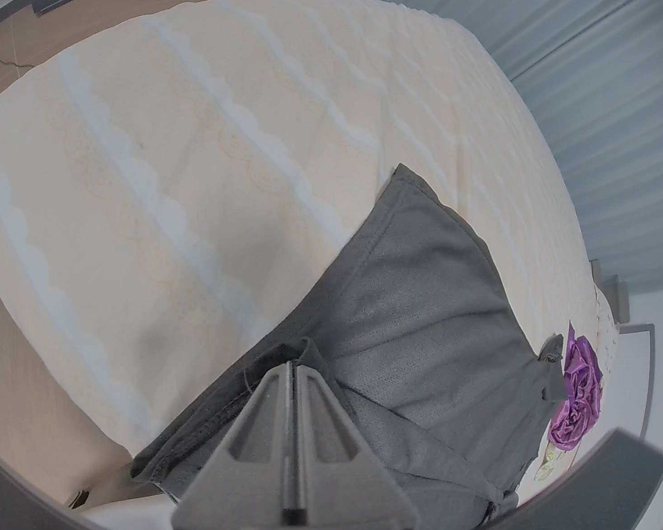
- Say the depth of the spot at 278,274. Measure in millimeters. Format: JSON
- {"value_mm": 129}
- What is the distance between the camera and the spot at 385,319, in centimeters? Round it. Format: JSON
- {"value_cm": 15}
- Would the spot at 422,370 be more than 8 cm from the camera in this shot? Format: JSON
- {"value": true}
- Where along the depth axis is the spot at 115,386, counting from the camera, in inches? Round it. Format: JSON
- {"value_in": 3}
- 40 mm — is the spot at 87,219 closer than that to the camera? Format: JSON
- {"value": false}
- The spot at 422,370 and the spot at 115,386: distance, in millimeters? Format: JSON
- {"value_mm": 185}
